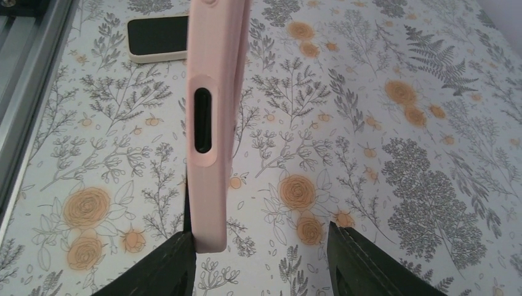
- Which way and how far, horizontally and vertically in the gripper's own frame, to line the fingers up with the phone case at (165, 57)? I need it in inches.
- 5.2 inches left / 1.4 inches up
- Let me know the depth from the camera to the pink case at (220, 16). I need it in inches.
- about 2.8 inches
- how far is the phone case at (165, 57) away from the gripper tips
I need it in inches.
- about 12.1 inches
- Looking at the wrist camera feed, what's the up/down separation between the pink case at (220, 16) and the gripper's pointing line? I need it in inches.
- 2.9 inches up
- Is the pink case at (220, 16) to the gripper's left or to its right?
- left
